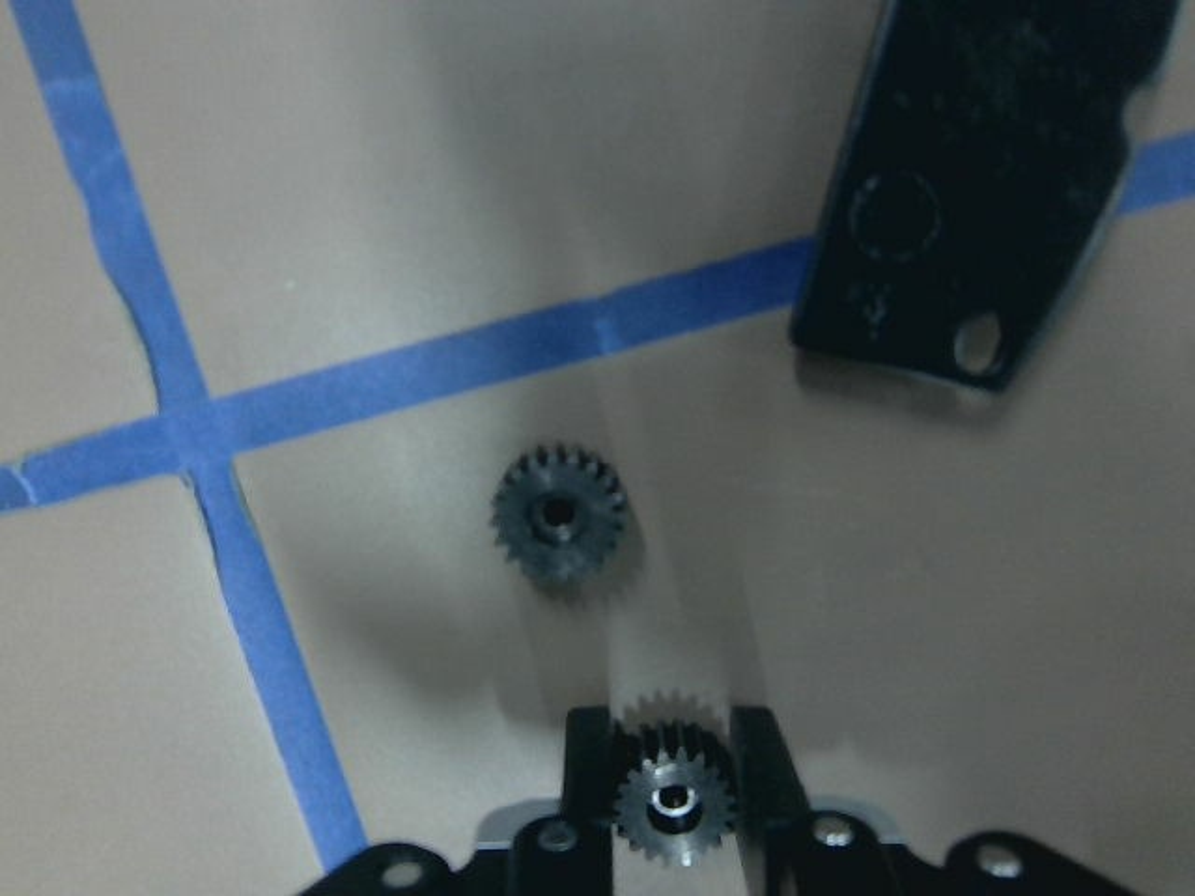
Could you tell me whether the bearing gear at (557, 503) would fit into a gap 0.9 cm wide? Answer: no
